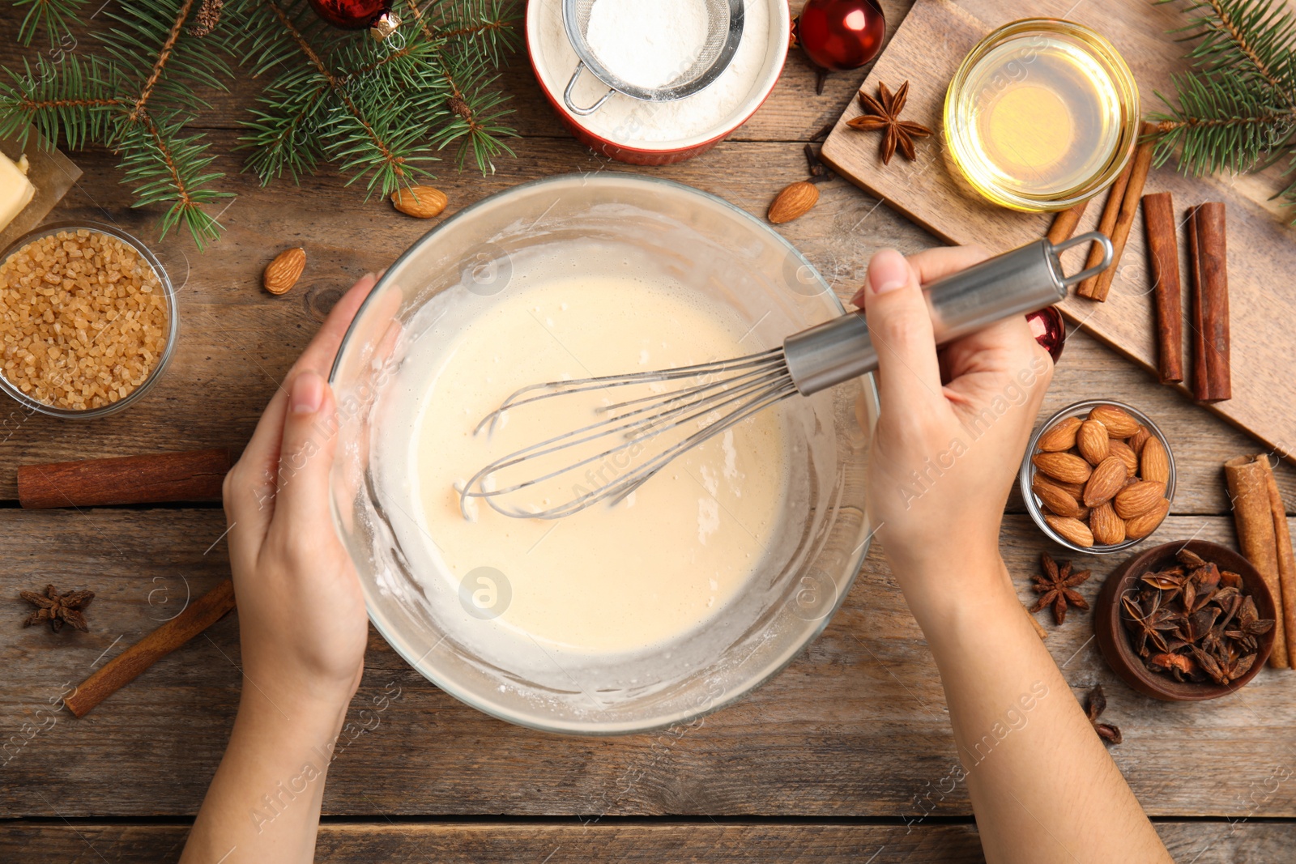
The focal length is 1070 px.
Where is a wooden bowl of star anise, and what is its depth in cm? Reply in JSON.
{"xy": [1185, 621], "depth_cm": 41.0}
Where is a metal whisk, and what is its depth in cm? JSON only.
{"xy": [740, 388], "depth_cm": 38.2}
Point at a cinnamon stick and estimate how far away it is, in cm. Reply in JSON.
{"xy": [1260, 538], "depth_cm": 42.3}
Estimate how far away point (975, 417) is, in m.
0.35
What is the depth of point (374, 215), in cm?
41.6
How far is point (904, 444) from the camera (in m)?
0.35
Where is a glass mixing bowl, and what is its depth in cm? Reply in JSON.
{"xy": [641, 250], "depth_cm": 41.0}
